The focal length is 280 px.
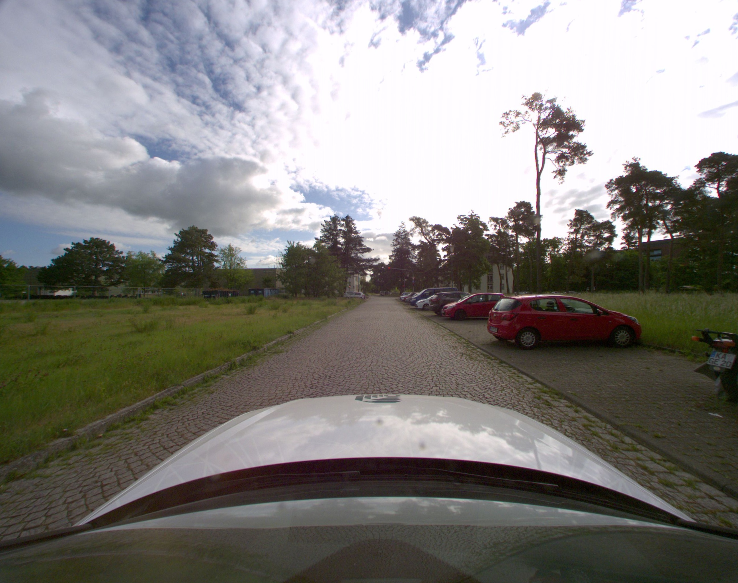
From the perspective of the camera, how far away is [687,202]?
37.5m

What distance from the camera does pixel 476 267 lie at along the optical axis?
62193 mm

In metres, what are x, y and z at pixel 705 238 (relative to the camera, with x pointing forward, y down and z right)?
(48.24, -8.77, 57.92)

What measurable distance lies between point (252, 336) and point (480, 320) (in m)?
12.5

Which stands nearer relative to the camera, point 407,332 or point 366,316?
point 407,332

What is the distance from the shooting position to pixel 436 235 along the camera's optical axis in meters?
50.4

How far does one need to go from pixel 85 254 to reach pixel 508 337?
104101mm

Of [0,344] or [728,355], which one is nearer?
[728,355]

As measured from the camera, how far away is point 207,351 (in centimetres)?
644

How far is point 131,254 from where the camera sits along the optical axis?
77193mm

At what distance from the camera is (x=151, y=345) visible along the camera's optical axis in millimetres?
8013

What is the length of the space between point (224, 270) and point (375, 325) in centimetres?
7083

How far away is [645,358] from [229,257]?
84712mm

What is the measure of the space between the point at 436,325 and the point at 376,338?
5.33m

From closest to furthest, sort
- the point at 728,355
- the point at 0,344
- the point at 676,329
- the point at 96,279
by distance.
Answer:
the point at 728,355, the point at 676,329, the point at 0,344, the point at 96,279

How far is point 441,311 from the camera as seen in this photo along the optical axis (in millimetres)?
16057

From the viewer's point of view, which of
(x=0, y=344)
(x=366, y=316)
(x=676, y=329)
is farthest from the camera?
(x=366, y=316)

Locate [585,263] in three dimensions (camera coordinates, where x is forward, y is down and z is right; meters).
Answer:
(69.52, -6.53, 53.16)

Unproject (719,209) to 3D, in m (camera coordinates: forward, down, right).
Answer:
(38.56, -11.04, 48.27)

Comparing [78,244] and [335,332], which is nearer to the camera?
[335,332]

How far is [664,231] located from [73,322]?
6691 cm

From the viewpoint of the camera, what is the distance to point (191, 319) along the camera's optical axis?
15.6 meters

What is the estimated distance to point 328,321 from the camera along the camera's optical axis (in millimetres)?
15579
